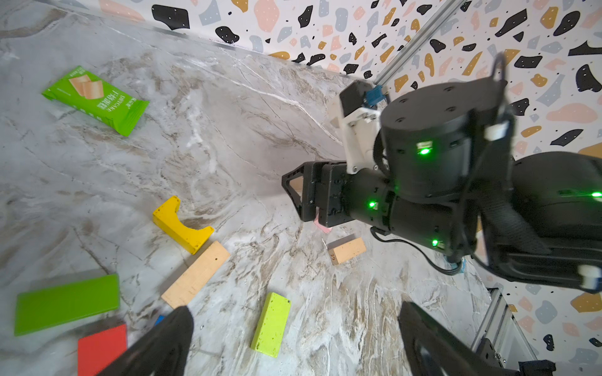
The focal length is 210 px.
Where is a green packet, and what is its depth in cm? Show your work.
Pixel: (80, 89)
Edge pixels: (87, 113), (104, 81)
Apparent size = √((104 - 87)² + (113 - 81)²) = 36 px
Actual size ≈ 4.5 cm
Depth = focal length × actual size / apparent size = 210 × 4.5 / 36 = 26.2 cm
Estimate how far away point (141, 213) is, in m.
0.24
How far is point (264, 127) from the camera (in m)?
0.39
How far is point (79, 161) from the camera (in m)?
0.23
